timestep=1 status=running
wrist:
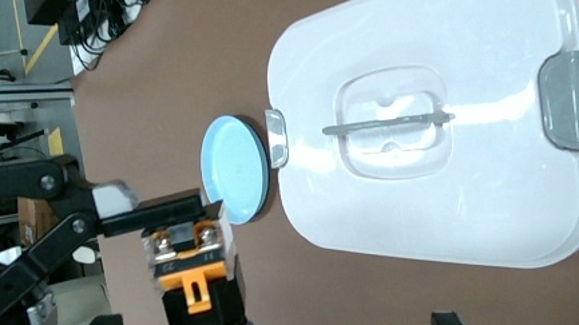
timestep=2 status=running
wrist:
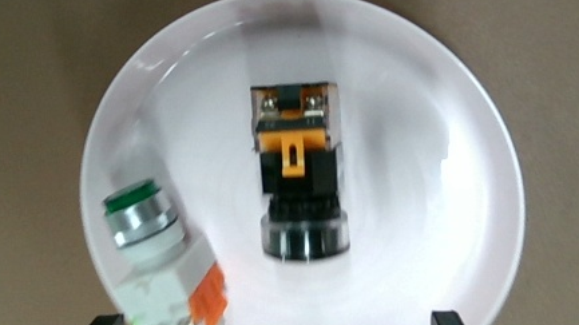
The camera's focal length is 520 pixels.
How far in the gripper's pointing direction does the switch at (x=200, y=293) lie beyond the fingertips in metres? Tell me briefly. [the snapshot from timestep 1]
0.065 m along the approach axis.
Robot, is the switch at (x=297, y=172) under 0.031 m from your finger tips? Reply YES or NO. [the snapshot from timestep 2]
NO
